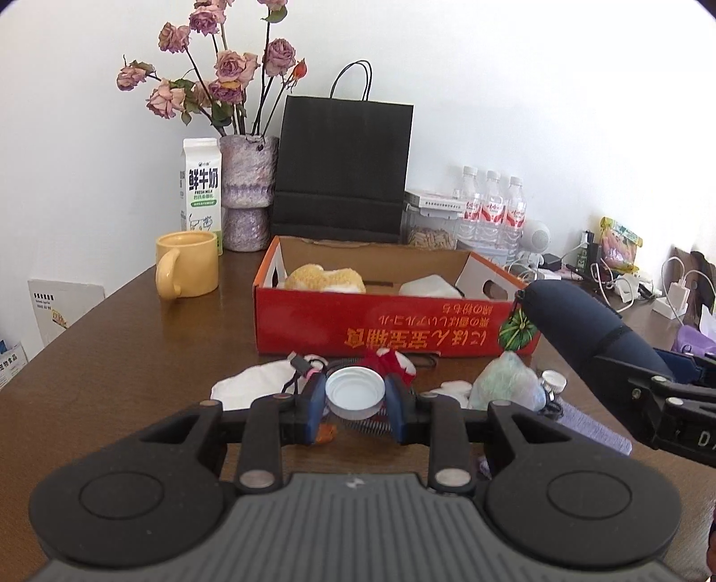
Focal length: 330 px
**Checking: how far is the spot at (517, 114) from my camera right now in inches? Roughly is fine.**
About 26 inches

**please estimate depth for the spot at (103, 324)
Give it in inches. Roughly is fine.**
About 13 inches

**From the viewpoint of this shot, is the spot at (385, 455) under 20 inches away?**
Yes

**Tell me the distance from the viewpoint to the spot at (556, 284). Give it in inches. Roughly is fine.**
About 7 inches

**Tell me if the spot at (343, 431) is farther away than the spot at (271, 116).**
No

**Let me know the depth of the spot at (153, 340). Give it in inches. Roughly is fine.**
About 13 inches

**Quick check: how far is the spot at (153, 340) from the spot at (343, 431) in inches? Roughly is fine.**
About 9 inches

